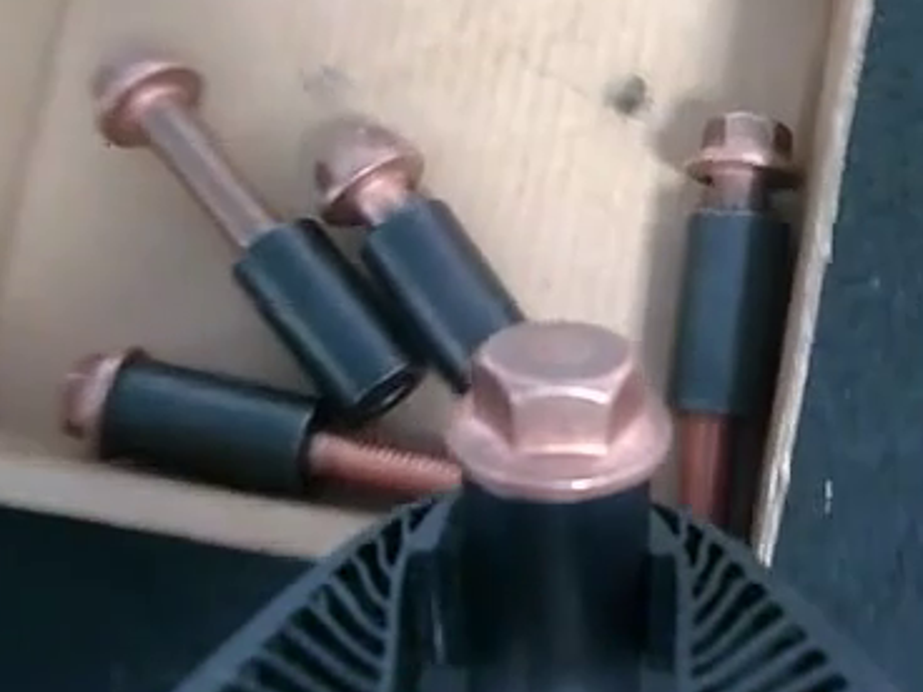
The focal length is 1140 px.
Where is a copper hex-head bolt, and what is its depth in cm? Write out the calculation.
Position in the image: (176, 419)
Opposite edges: (248, 487), (271, 390)
Span in pixels = √((271 - 248)² + (487 - 390)²) = 100 px
True span ≈ 1.7 cm
Depth = focal length · true span / span in pixels = 1140 · 1.7 / 100 = 19.4 cm
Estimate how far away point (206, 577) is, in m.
0.218
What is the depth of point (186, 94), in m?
0.223
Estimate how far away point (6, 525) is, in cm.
22.3
